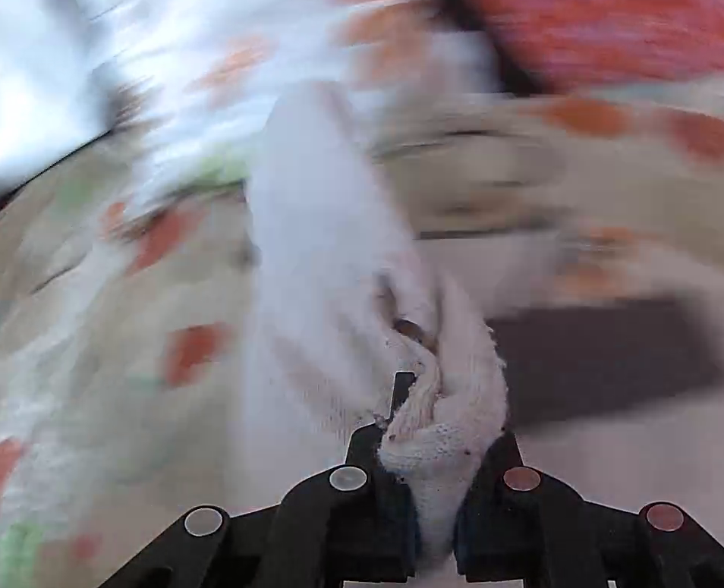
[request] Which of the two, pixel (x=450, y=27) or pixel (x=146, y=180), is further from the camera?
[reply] Pixel (x=146, y=180).
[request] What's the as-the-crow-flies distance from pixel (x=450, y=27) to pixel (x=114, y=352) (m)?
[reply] 0.455 m.
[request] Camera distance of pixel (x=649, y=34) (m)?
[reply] 0.369 m.
